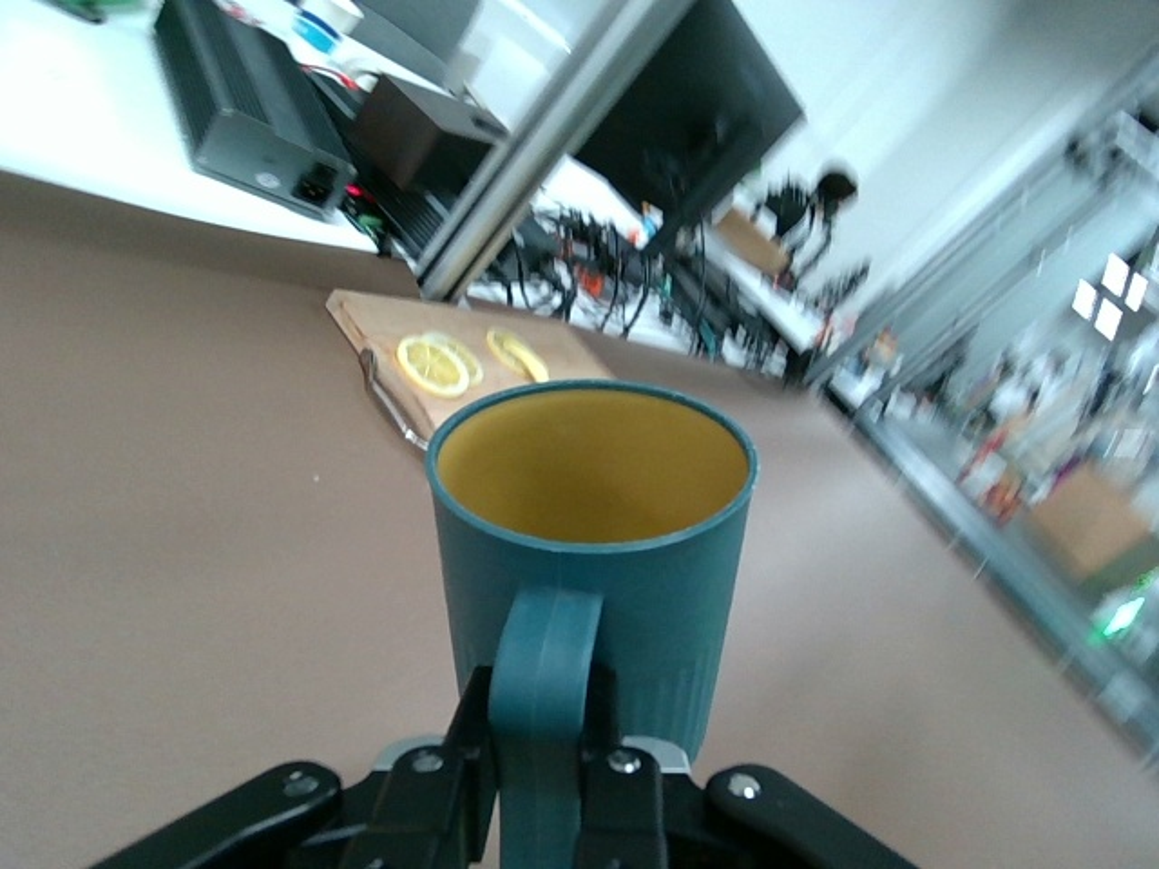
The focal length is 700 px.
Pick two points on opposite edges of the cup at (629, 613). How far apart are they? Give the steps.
Physical span: about 6.4 cm
Opposite edges: (451, 639), (731, 599)
Span in pixels = sqrt((731 - 451)^2 + (639 - 599)^2) = 283 px
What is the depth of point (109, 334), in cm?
36.5
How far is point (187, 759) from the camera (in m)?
0.25
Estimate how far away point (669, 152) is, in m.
1.06
